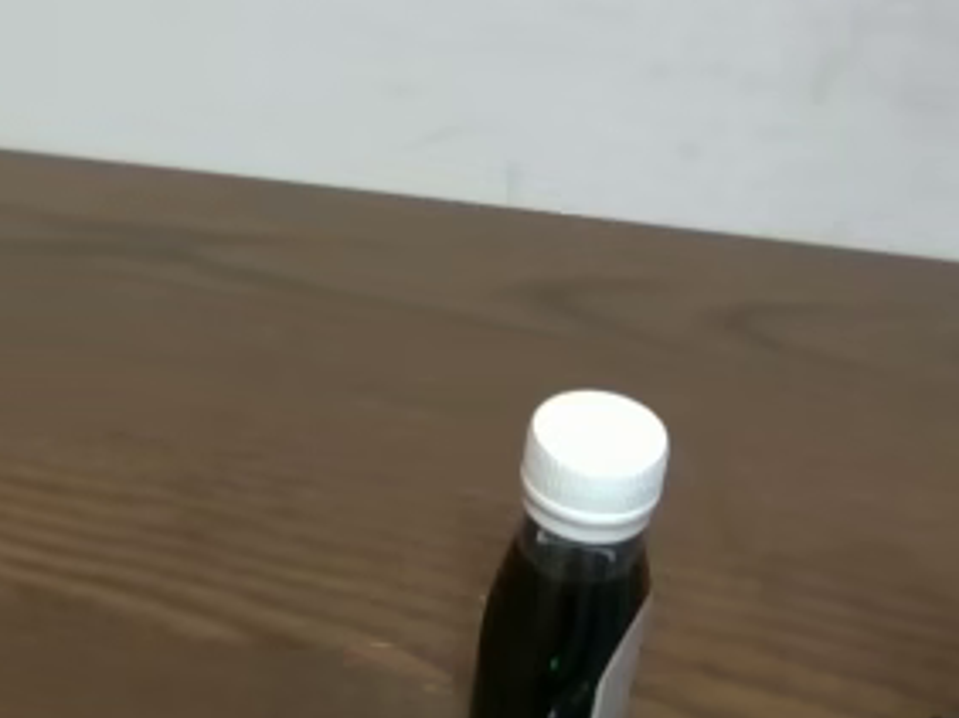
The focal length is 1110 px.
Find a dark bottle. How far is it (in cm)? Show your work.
Pixel: (573, 580)
Edges: (487, 598), (641, 628)
Apparent span = sqrt((641 - 487)^2 + (628 - 598)^2) = 157 px
Actual span ≈ 3.5 cm
Distance = focal length * actual span / apparent span = 1110 * 3.5 / 157 = 24.7 cm
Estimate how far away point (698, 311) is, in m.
0.52
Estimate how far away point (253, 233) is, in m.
0.58
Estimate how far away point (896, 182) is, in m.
0.56
